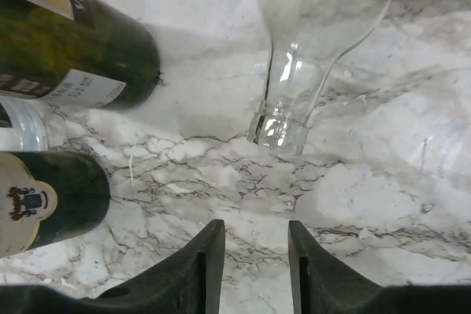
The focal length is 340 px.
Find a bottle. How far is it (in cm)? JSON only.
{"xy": [19, 201], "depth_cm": 21.5}
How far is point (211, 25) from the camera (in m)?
0.253
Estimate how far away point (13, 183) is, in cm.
21.4
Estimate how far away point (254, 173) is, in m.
0.253
